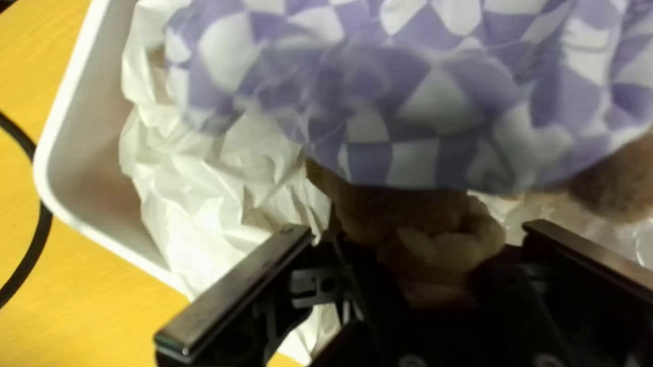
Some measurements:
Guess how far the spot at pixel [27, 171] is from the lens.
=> 14.0 inches
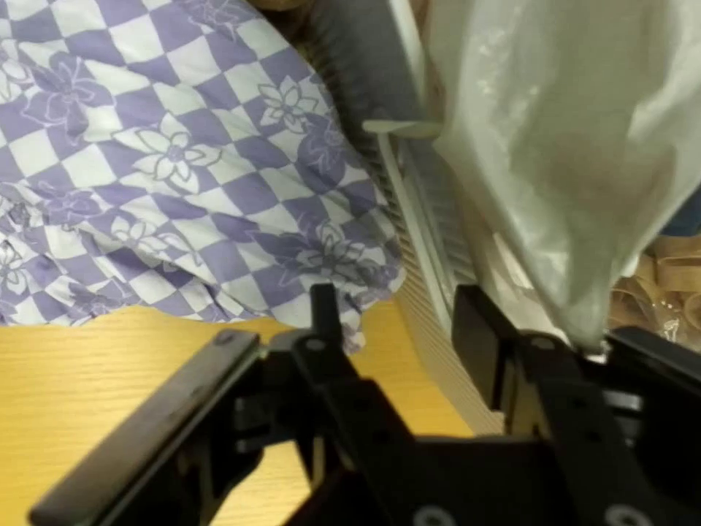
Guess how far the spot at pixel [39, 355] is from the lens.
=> 11.5 inches
